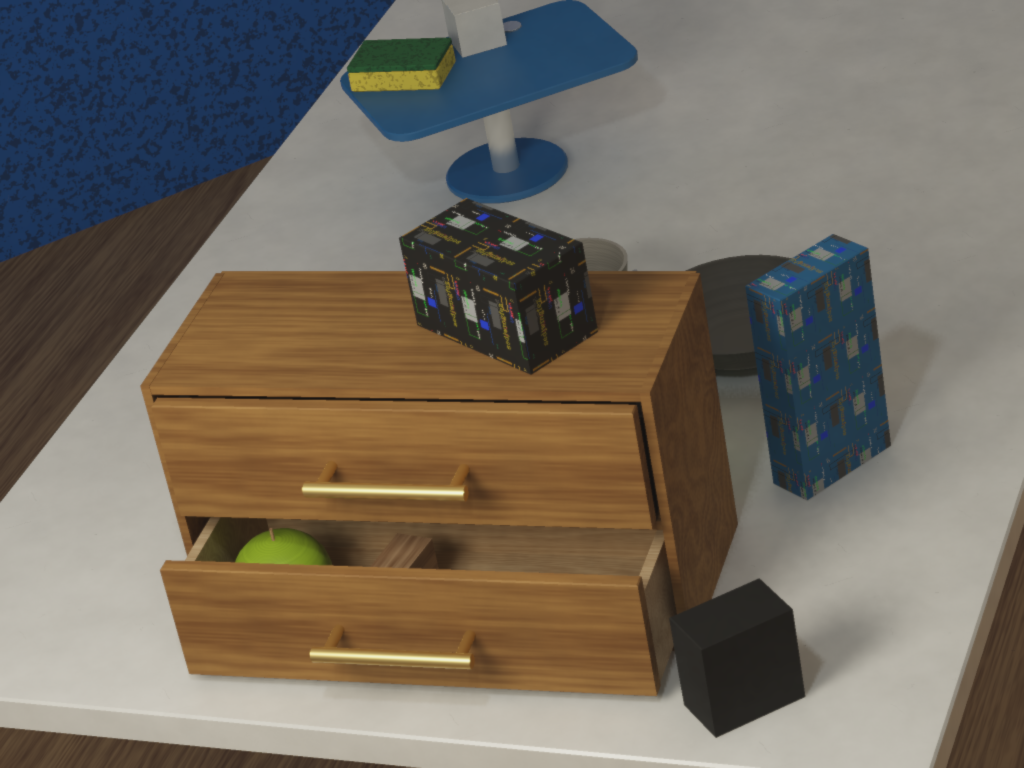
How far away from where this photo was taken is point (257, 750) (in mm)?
2135

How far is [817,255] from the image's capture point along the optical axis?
2189 millimetres

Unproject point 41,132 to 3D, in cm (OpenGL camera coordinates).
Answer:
(-76.1, 40.7, -473.9)

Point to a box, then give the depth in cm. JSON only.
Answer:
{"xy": [499, 285], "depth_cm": 200.6}

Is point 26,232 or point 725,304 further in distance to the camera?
point 26,232

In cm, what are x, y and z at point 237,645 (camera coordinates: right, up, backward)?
(-20.0, -19.1, -213.7)

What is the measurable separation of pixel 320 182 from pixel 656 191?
1.120 ft

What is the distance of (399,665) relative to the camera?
2057 millimetres

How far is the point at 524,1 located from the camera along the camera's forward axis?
3.089 metres

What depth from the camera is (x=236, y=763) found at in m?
3.587

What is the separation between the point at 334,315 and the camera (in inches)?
84.53

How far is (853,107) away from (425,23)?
21.03 inches

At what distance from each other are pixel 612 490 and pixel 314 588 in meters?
0.230

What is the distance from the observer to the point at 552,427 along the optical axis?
6.599 ft

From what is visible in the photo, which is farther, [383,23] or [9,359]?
[9,359]

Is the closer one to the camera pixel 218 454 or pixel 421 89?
pixel 218 454

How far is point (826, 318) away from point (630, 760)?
0.382m

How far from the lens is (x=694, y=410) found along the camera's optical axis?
6.892 feet
